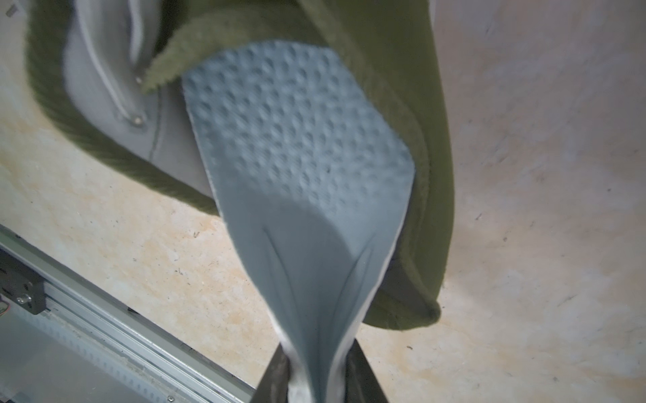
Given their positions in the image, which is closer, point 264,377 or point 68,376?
point 264,377

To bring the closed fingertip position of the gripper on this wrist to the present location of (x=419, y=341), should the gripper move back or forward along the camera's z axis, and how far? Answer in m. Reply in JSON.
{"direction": "forward", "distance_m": 0.083}

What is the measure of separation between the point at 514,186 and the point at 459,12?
8.6 centimetres

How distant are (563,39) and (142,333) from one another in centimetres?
42.9

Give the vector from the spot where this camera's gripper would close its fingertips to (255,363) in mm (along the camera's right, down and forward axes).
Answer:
(-70, 103, 150)

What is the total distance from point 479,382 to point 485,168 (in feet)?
0.526

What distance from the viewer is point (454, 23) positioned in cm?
10.6

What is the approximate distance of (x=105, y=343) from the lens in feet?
0.988

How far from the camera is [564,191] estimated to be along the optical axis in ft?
0.391

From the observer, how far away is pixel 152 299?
0.249 m

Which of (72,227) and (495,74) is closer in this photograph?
(495,74)

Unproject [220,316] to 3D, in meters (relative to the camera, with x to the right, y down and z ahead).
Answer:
(-0.101, 0.100, 0.231)

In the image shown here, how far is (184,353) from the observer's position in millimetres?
275

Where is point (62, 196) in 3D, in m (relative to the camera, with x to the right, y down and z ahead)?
(-0.255, -0.014, 0.224)

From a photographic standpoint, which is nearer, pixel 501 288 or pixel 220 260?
pixel 501 288

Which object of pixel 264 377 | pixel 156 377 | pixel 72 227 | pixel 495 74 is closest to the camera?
pixel 264 377

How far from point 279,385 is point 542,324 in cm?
17.9

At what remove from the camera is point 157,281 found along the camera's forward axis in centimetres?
23.6

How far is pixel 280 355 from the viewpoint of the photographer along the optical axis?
0.080m

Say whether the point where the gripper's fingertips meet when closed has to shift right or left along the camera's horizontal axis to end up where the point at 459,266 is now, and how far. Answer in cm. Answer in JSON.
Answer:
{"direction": "right", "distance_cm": 9.1}

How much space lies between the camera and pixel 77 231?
23.8 centimetres

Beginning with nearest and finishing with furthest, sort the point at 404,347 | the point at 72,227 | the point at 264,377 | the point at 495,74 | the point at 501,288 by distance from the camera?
the point at 264,377 → the point at 495,74 → the point at 501,288 → the point at 404,347 → the point at 72,227

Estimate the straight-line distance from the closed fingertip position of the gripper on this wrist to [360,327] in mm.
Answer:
106

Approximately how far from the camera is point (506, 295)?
14.7 cm

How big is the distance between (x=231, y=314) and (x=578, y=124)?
0.905 ft

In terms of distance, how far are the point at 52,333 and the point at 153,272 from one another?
251 mm

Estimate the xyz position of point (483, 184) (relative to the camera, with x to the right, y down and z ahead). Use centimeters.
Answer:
(9.3, -1.4, 12.8)
